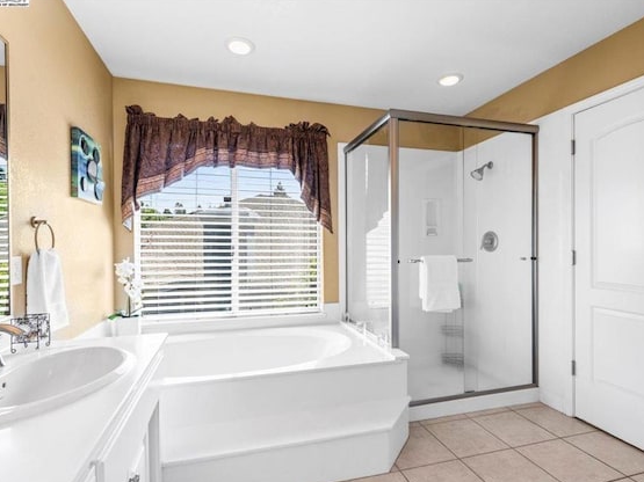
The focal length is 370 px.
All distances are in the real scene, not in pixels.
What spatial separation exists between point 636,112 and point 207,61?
2.62 m

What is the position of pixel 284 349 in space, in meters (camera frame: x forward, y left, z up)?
(2.82, 0.28, -0.83)

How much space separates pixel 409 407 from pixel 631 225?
1.71m

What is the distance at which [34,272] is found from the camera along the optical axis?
1.55 meters

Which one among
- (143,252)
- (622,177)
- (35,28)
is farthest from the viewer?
(143,252)

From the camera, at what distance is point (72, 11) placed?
196 cm

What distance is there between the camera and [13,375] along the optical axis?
1.17 metres

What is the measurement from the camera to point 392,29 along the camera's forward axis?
2.14 m

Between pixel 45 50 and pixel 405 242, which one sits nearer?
pixel 45 50

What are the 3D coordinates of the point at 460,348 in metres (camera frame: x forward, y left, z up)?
(2.68, -1.01, -0.78)

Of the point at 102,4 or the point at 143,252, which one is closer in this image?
the point at 102,4

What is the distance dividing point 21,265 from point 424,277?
216 centimetres

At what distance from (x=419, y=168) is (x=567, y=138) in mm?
1010

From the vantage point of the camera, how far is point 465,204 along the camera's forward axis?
8.54 ft

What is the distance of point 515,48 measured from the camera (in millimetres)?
2337

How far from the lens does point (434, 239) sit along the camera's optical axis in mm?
2515

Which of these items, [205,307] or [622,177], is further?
[205,307]

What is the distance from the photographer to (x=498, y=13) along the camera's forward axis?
1.99m

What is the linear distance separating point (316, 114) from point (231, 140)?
76 centimetres

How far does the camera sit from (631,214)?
207 centimetres

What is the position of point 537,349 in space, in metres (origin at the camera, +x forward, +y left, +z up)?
(2.72, -1.61, -0.81)

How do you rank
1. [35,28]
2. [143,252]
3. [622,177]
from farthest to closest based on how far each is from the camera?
1. [143,252]
2. [622,177]
3. [35,28]

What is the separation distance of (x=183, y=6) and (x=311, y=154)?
4.54 feet
